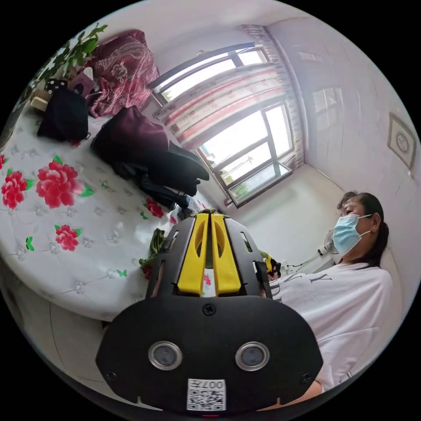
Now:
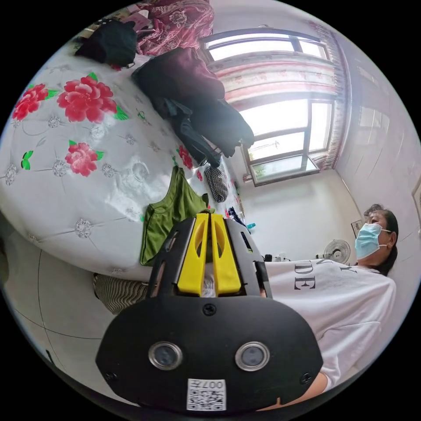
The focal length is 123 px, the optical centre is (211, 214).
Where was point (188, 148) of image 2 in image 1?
[156, 198]
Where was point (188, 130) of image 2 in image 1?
[149, 184]
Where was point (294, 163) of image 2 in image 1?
[268, 173]
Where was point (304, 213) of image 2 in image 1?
[292, 216]
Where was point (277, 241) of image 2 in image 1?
[275, 252]
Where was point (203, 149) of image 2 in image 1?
[169, 196]
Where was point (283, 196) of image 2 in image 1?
[267, 207]
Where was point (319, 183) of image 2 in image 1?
[297, 182]
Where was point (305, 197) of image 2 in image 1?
[288, 201]
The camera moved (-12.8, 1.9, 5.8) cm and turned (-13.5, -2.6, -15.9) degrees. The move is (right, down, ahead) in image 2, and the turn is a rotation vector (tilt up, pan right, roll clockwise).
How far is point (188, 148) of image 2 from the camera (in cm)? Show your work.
In image 1: (156, 198)
Lens distortion: too large to triangulate
Depth ≈ 67.5 cm
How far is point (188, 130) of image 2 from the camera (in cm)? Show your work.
In image 1: (149, 184)
Lens distortion: too large to triangulate
Depth ≈ 52.1 cm
